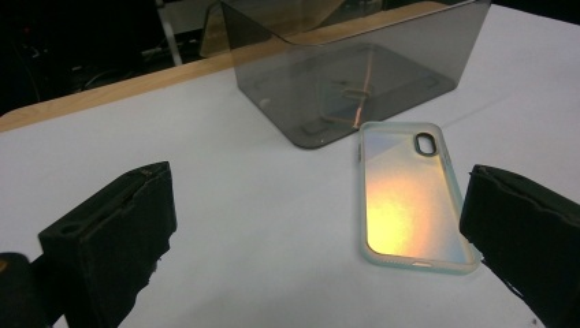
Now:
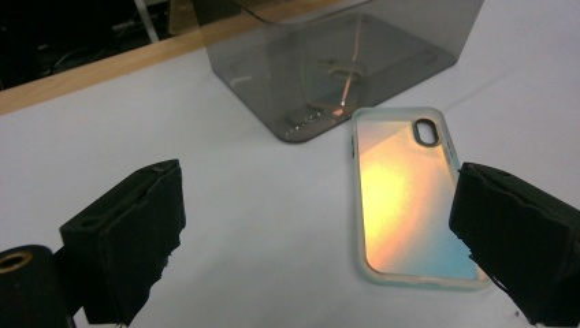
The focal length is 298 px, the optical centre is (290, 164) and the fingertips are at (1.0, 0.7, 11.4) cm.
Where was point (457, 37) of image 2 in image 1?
[456, 66]
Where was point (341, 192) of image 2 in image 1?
[348, 190]
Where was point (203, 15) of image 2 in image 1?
[234, 40]
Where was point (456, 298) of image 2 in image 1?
[447, 280]
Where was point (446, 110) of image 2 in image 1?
[444, 126]
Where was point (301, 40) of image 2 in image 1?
[318, 64]
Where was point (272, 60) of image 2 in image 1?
[292, 80]
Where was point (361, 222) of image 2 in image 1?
[364, 215]
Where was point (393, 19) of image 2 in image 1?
[398, 49]
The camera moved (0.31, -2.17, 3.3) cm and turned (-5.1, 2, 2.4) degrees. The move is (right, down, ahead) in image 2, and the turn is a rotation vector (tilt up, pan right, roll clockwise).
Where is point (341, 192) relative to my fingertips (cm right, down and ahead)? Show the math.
In image 1: (348, 190)
Lens distortion: small
Without the rotation = (348, 190) rotated by (5.1, -2, -2.4) degrees = (338, 161)
Shift in y = 161 - 192 = -31 px
Pixels from centre = 161 - 164 = -3 px
Depth = (focal length * move down - pixels from centre * move ahead) / shift = (298 * (-2.17) - (-3) * 3.3) / (-31) = (-646.66 - (-9.9)) / (-31) = -636.76 / (-31) = 20.5 cm
Right of the camera = (x - centre x) * depth / focal length = (341 - 290) * 20.5 / 298 = 3.5 cm
Down from the camera = (y - centre y) * depth / focal length = (192 - 164) * 20.5 / 298 = 1.9 cm
Offset = (right, down, depth) - fingertips = (3.5, 1.9, 20.5) - (1.0, 0.7, 11.4) = (2.5, 1.2, 9.1) cm
Between the fingers? no
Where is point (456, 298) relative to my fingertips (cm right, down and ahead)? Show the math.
In image 1: (447, 280)
Lens distortion: small
Without the rotation = (447, 280) rotated by (5.1, -2, -2.4) degrees = (434, 243)
Shift in y = 243 - 298 = -55 px
Pixels from centre = 243 - 164 = 79 px
Depth = (focal length * move down - pixels from centre * move ahead) / shift = (298 * (-2.17) - 79 * 3.3) / (-55) = (-646.66 - 260.7) / (-55) = -907.36 / (-55) = 16.5 cm
Right of the camera = (x - centre x) * depth / focal length = (456 - 290) * 16.5 / 298 = 9.2 cm
Down from the camera = (y - centre y) * depth / focal length = (298 - 164) * 16.5 / 298 = 7.4 cm
Offset = (right, down, depth) - fingertips = (9.2, 7.4, 16.5) - (1.0, 0.7, 11.4) = (8.2, 6.7, 5.1) cm
Between the fingers? no
